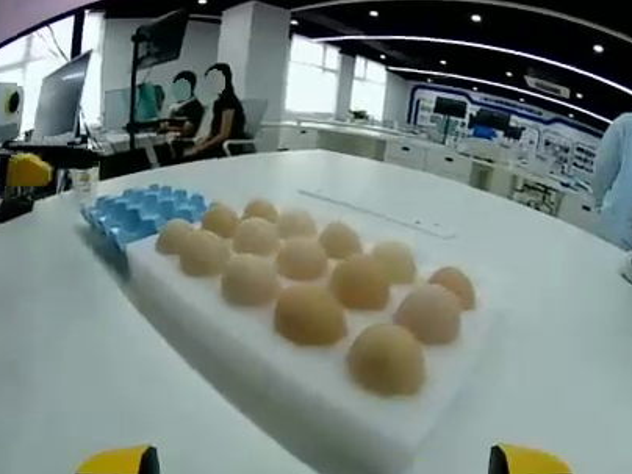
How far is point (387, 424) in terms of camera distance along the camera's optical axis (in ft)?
0.41

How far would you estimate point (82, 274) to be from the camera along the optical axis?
0.28 m

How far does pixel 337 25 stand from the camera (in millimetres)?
4894

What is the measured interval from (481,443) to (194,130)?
2.69 metres

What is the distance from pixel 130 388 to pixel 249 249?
147mm

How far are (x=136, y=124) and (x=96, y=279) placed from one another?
185.6 cm

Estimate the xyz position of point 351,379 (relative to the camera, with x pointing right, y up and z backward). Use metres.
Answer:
(0.017, -0.069, -0.150)

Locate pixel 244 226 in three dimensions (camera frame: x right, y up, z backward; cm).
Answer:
(-6.1, 1.0, -28.3)

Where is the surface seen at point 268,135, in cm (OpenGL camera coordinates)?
(-60.0, 131.4, -405.9)

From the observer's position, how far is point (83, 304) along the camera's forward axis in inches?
9.06

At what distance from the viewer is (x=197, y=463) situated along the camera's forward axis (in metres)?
0.12

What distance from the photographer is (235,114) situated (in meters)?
2.27

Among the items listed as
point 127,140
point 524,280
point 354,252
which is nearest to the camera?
point 354,252

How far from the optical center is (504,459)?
7.4 centimetres

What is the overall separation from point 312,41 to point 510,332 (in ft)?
21.21

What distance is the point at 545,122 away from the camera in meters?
5.05

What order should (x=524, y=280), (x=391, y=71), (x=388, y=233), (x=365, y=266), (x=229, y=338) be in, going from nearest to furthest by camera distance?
1. (x=229, y=338)
2. (x=365, y=266)
3. (x=524, y=280)
4. (x=388, y=233)
5. (x=391, y=71)

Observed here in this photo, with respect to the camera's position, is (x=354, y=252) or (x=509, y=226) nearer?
(x=354, y=252)

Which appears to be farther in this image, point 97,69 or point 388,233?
point 97,69

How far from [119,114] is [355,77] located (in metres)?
4.34

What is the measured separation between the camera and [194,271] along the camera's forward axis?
23.2cm

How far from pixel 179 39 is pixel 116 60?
320.1 cm

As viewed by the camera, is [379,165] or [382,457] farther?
[379,165]
